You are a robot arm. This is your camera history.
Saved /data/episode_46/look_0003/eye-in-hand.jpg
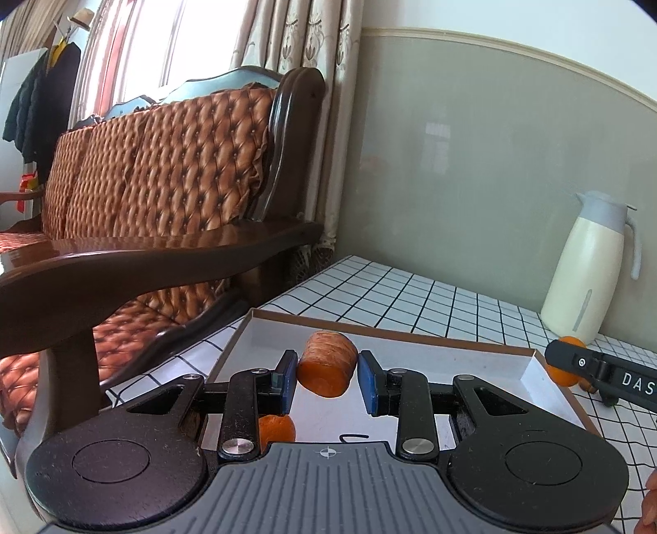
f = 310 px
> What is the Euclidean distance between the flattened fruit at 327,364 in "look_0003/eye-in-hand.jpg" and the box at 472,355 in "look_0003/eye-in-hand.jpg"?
Approx. 9.2 inches
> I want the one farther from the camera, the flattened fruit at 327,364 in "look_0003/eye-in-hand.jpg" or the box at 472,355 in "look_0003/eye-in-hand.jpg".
The box
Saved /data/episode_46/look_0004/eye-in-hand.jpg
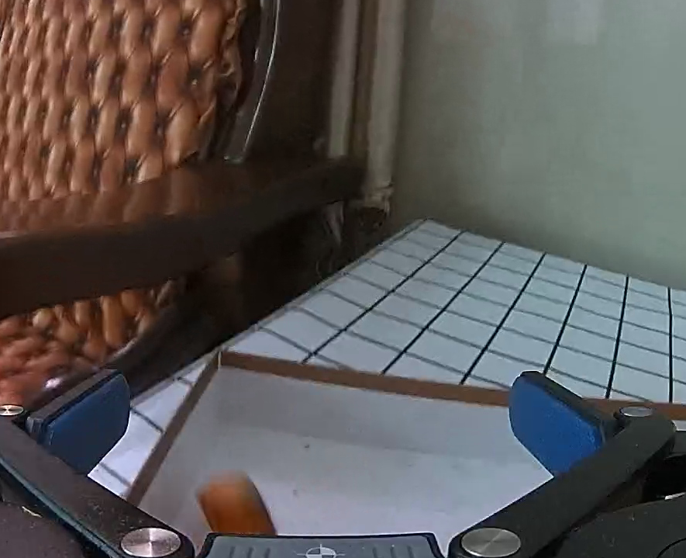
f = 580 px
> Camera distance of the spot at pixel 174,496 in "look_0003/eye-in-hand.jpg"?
Approx. 1.6 inches
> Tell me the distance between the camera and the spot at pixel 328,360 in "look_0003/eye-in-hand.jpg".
Approx. 5.2 inches
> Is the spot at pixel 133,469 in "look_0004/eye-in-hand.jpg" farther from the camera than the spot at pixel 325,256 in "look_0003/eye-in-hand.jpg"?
Nope
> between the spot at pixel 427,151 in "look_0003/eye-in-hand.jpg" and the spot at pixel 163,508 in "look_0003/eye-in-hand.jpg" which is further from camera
The spot at pixel 427,151 in "look_0003/eye-in-hand.jpg"
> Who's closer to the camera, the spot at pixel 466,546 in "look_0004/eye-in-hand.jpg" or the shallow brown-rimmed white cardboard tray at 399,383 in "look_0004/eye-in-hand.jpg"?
The spot at pixel 466,546 in "look_0004/eye-in-hand.jpg"
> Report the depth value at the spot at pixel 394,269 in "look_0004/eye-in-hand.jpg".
Approx. 20.3 inches
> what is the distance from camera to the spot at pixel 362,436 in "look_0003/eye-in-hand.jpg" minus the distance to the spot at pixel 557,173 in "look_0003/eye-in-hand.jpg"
Approx. -9.5 inches
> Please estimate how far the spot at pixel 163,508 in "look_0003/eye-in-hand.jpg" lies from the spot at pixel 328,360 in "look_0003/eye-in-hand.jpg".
Approx. 3.9 inches
